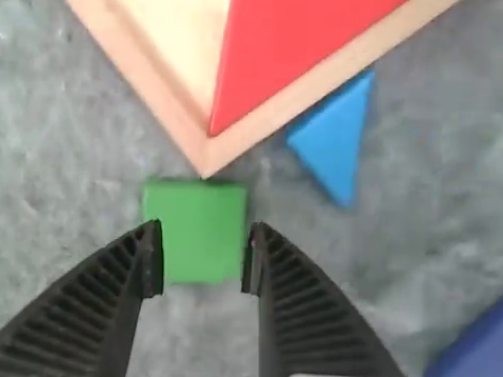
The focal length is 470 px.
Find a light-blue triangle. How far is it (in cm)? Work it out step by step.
Location: (335, 143)
Opposite edges: (288, 126), (360, 139)
Size in the image = √((360 − 288)² + (139 − 126)²) = 73 px
Real size ≈ 2.5 cm
Depth = focal length × real size ÷ size in the image = 470 × 2.5 ÷ 73 = 16.1 cm
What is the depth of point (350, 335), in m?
0.090
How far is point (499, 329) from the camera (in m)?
0.184
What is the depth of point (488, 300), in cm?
18.9
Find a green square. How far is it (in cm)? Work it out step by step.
Location: (195, 212)
Opposite edges: (194, 180), (194, 282)
Size in the image = 282 − 180 = 102 px
Real size ≈ 3.7 cm
Depth = focal length × real size ÷ size in the image = 470 × 3.7 ÷ 102 = 17.0 cm
